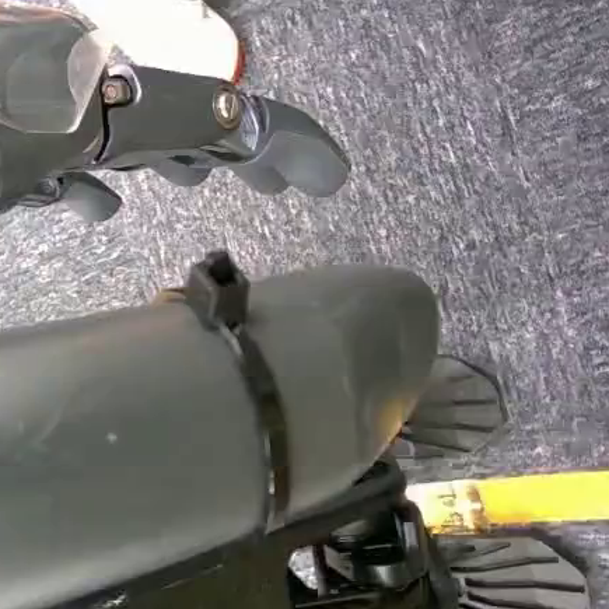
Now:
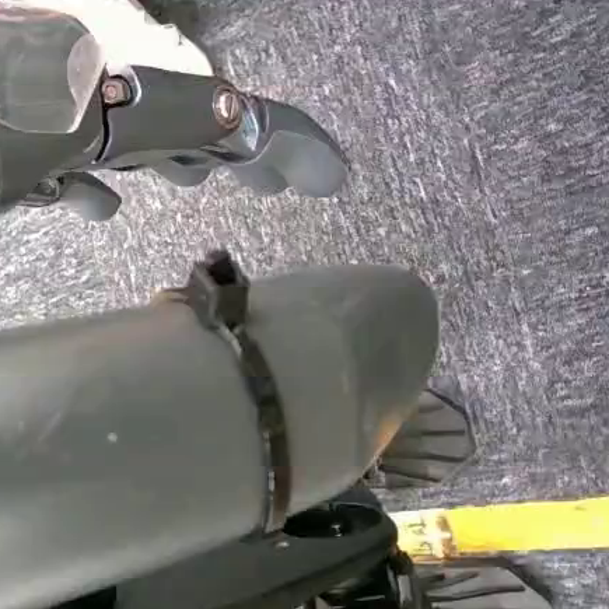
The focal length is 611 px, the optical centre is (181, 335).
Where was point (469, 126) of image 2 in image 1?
[501, 87]
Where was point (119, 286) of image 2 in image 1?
[149, 262]
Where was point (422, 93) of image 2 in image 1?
[451, 54]
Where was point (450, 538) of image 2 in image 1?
[480, 509]
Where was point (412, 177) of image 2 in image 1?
[441, 142]
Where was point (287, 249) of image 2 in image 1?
[314, 220]
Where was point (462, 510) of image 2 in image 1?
[494, 480]
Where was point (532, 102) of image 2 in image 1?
[568, 58]
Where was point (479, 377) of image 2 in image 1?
[511, 345]
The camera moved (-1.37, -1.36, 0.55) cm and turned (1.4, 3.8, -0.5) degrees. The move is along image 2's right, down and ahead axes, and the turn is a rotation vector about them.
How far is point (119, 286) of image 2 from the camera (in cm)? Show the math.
Same point in image 1: (149, 262)
Lens distortion: small
With the camera's turn undone = (149, 262) rotated by (-1.4, -3.8, 0.5) degrees = (109, 276)
Shift in x = 109 − 119 = -10 px
Pixels from centre = 109 − 181 = -72 px
Depth = (focal length × move right − pixels from centre × move ahead) / shift = (611 × (-1.37) − (-72) × 0.55) / (-10) = (-837.07 − (-39.6)) / (-10) = -797.47 / (-10) = 79.7 cm
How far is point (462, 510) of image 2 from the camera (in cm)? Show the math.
Same point in image 1: (494, 480)
Lens distortion: small
With the camera's turn undone = (494, 480) rotated by (-1.4, -3.8, 0.5) degrees = (445, 494)
Shift in x = 445 − 462 = -17 px
Pixels from centre = 445 − 181 = 264 px
Depth = (focal length × move right − pixels from centre × move ahead) / shift = (611 × (-1.37) − 264 × 0.55) / (-17) = (-837.07 − 145.2) / (-17) = -982.27 / (-17) = 57.8 cm
